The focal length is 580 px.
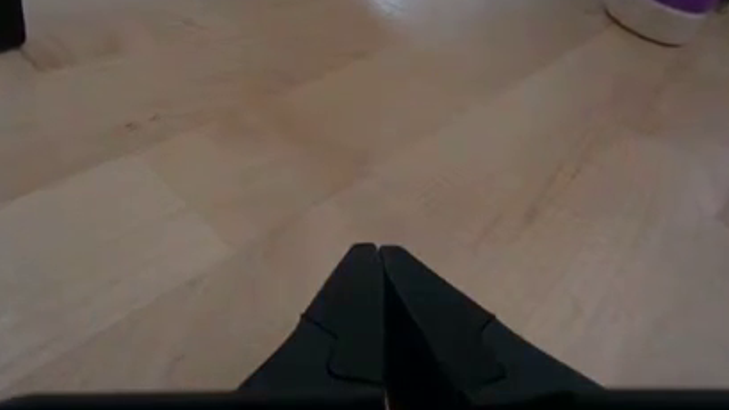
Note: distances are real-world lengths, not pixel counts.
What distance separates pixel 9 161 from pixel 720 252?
22.5 cm

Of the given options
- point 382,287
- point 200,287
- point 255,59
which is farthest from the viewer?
point 255,59

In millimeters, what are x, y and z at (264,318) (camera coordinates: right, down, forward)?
(-24, 27, 137)

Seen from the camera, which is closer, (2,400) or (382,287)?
(382,287)

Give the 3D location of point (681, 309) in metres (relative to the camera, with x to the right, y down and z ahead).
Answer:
(0.094, 0.031, 0.180)

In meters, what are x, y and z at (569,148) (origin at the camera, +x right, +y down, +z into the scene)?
(0.078, -0.022, 0.224)

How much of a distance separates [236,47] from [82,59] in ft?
0.18

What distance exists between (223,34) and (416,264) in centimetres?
15.4

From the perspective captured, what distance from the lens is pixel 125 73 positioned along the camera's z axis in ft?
0.60

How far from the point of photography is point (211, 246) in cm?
14.6

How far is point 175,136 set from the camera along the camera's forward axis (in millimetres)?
170

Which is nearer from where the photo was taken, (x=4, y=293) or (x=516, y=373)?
(x=516, y=373)

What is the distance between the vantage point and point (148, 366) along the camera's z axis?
4.76 inches

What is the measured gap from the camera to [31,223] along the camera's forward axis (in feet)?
0.45

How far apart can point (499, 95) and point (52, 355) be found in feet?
0.61

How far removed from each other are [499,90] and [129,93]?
146 millimetres

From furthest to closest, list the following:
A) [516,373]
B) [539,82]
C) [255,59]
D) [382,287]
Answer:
[539,82] > [255,59] > [382,287] > [516,373]

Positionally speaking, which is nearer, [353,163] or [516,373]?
[516,373]

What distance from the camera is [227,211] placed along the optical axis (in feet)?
0.51

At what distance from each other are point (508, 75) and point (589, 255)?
0.10m

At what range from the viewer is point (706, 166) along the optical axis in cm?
24.2

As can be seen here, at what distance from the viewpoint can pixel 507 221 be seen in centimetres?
18.5

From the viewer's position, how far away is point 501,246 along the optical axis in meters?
0.18
